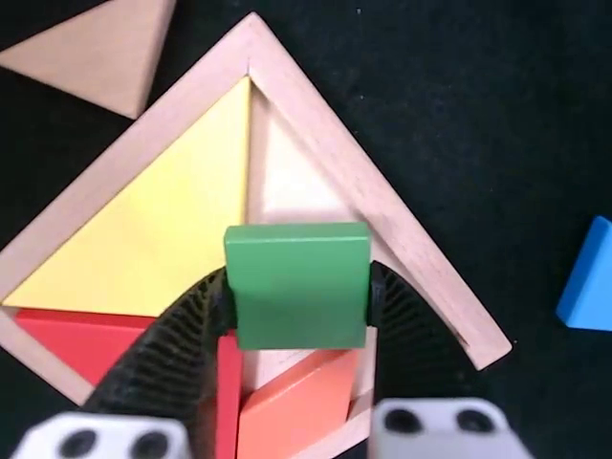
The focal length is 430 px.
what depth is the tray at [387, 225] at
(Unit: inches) The tray at [387, 225] is at a depth of 4.9in.
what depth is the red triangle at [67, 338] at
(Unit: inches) The red triangle at [67, 338] is at a depth of 5.2in.
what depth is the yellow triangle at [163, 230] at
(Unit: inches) The yellow triangle at [163, 230] is at a depth of 4.9in.
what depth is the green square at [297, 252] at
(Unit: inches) The green square at [297, 252] is at a depth of 4.4in.
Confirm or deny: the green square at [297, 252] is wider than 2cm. Yes
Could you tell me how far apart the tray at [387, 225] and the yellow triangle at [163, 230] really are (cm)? Between the tray at [387, 225] and the yellow triangle at [163, 230], the distance is 6.4cm.
